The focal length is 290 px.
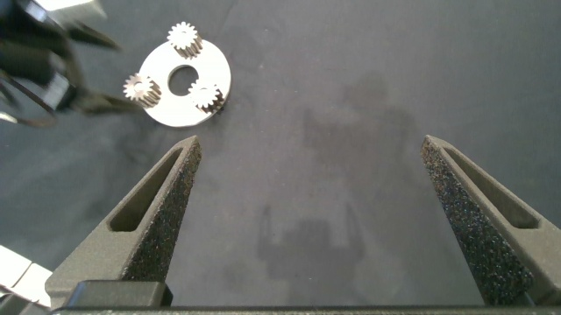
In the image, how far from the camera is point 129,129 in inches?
16.18

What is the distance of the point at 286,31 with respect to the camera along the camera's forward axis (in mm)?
420

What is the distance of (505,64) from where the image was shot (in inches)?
15.05

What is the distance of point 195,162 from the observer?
0.387 ft

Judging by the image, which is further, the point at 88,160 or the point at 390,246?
the point at 88,160

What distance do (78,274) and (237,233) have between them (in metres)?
0.312

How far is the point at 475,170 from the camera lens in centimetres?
9.9

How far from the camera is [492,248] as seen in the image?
7.9cm

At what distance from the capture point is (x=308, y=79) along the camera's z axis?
0.402m

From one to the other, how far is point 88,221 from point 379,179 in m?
0.399

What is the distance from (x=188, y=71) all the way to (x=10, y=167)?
297 mm

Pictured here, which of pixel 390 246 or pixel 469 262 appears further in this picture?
pixel 390 246

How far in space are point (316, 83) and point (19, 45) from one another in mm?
316

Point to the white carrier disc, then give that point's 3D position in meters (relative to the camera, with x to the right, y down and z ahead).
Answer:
(186, 83), at (-0.144, -0.109, 0.416)

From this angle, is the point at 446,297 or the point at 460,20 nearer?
the point at 446,297

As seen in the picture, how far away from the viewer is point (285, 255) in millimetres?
358

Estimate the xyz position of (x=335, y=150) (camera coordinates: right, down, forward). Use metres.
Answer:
(0.067, -0.009, 0.379)

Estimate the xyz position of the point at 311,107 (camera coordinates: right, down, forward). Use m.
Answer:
(0.037, -0.070, 0.394)
